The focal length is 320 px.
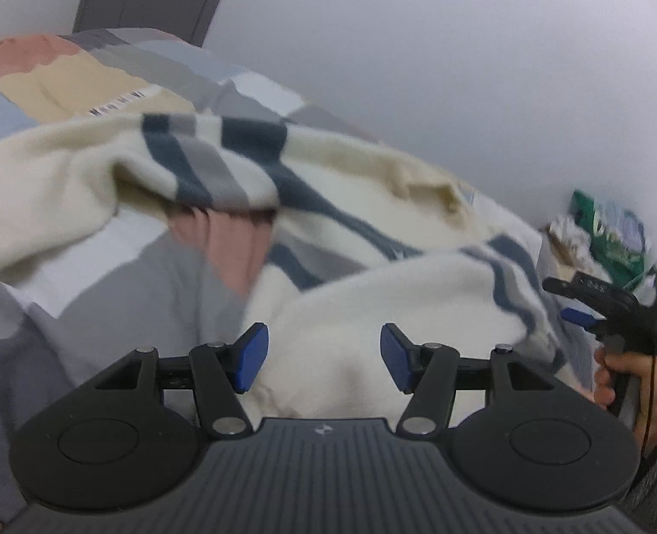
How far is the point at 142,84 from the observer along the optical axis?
42.0cm

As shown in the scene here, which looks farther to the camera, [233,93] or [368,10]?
[368,10]

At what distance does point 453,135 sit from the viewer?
1104 millimetres

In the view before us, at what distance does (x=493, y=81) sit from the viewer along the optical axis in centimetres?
93.1

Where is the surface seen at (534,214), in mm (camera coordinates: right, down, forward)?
(910, -223, 1194)

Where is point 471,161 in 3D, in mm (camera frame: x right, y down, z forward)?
(572, -418, 1144)

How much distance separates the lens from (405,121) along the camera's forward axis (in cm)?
111.7

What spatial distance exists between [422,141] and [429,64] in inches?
12.24

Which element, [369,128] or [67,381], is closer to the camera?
[67,381]

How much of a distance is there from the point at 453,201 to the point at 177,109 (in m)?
0.492

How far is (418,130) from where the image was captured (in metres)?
1.126

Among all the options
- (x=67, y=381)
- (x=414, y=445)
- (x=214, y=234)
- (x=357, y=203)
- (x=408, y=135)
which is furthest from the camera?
(x=408, y=135)

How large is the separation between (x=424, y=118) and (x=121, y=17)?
156.0 cm

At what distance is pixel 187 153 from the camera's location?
0.299 m

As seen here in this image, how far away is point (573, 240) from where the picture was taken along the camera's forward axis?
1001 mm

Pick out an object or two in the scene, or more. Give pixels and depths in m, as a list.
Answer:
- large sweater (351, 226): 0.311 m

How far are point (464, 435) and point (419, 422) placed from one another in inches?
0.43

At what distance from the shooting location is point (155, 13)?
38.03 inches
